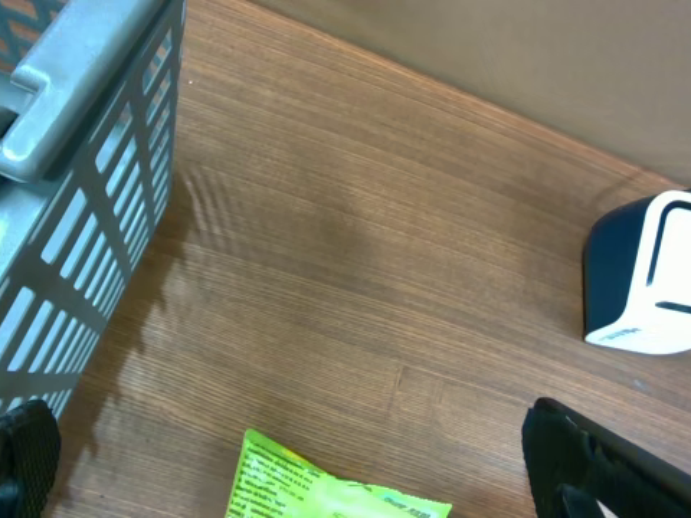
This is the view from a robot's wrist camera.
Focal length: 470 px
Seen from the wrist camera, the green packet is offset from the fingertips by 0.7 cm to the left.
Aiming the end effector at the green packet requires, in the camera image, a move down.
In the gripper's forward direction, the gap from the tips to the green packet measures 14.1 cm.
